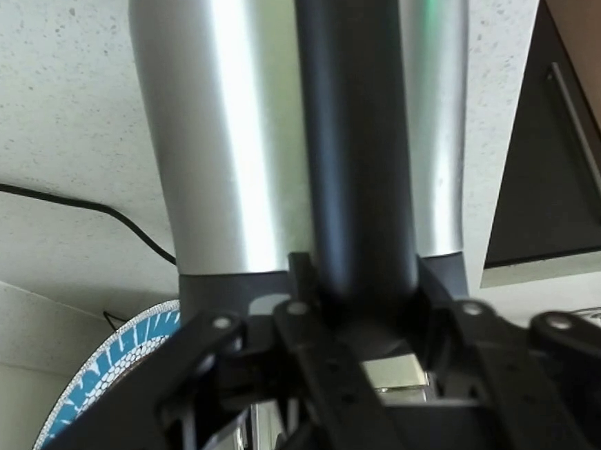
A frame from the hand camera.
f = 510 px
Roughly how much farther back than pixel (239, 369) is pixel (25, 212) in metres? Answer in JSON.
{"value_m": 0.366}
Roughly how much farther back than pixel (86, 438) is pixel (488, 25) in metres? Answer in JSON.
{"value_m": 0.247}
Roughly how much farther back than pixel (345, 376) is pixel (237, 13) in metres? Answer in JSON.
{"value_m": 0.055}
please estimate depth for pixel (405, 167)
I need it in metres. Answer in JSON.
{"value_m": 0.136}
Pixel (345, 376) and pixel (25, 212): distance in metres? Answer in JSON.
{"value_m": 0.481}
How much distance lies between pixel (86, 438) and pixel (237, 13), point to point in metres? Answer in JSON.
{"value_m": 0.121}
